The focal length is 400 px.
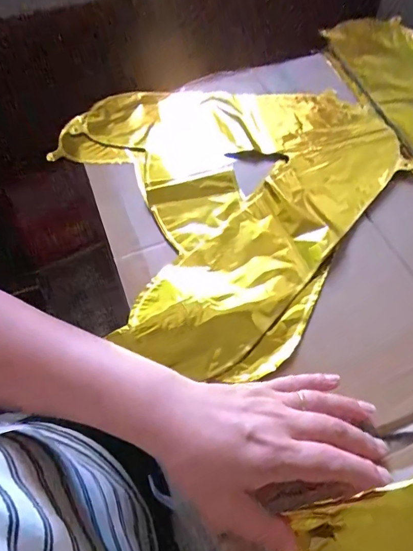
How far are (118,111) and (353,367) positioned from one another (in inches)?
15.98

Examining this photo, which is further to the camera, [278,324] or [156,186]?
[156,186]

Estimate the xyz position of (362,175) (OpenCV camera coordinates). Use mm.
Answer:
(165, -106, 419)

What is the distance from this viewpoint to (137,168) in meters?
0.440

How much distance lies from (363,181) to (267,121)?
16.7 cm

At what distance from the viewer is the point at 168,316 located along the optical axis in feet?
1.112

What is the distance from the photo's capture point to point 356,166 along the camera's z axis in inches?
16.72

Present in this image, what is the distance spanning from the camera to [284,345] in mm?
323

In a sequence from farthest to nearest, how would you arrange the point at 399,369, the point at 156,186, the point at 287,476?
the point at 156,186
the point at 399,369
the point at 287,476

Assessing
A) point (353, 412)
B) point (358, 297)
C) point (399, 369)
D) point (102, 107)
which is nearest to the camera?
point (353, 412)

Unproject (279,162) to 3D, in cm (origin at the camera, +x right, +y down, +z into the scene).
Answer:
(8.2, -12.5, 44.0)

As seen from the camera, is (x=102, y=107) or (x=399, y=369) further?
(x=102, y=107)

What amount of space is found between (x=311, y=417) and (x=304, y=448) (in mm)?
26

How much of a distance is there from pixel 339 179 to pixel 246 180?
0.318 ft

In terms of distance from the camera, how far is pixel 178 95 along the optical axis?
520 millimetres

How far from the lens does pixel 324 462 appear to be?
0.780 ft

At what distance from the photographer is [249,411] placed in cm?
25.4

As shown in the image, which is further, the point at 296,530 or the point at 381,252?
the point at 381,252

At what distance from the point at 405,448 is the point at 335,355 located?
0.263ft

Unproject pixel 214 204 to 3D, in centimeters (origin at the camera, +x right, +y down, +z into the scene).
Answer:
(0.9, -7.4, 41.0)

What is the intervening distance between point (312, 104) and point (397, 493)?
0.441 m

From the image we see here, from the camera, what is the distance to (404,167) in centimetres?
43.0

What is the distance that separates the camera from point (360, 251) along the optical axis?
0.372 m
